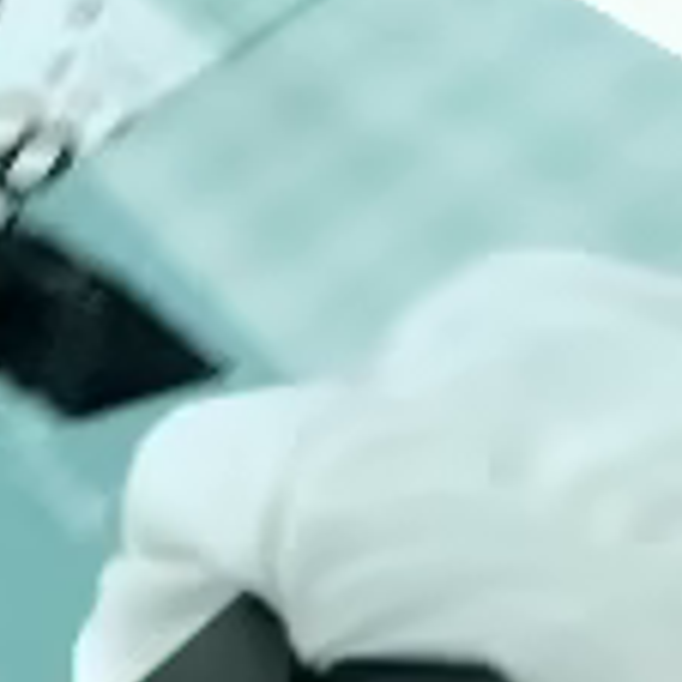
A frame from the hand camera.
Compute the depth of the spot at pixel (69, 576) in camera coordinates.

Around 28 inches.

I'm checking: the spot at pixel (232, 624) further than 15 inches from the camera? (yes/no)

No.

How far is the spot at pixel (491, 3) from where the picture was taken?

Around 34 inches.

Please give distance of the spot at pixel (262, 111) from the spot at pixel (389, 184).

Around 4 inches.

